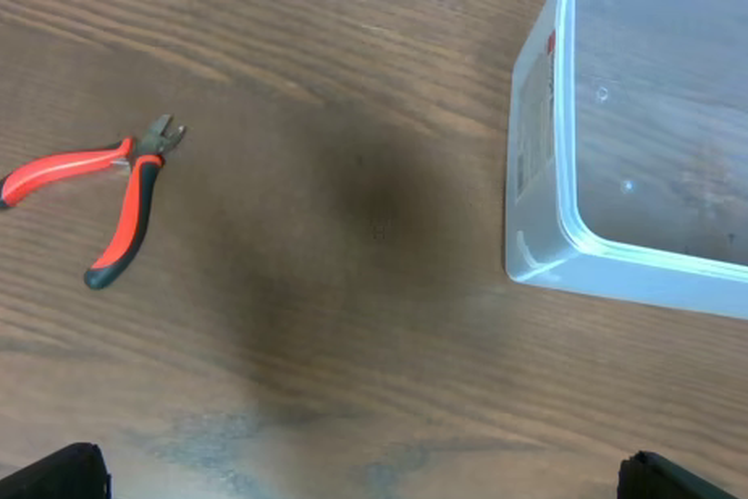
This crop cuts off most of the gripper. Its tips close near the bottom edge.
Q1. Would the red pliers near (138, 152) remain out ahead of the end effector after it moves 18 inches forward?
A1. No.

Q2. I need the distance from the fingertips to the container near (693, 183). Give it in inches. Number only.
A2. 14.4

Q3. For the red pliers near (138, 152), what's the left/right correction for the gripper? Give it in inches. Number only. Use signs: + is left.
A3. +5.2

